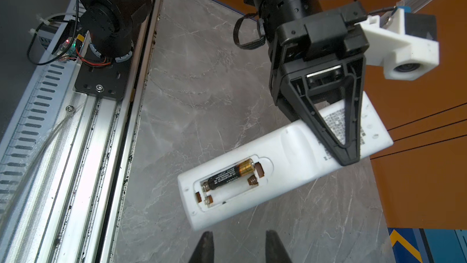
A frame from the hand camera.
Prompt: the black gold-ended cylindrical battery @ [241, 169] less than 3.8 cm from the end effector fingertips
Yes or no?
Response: no

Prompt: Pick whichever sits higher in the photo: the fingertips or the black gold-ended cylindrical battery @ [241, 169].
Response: the black gold-ended cylindrical battery @ [241, 169]

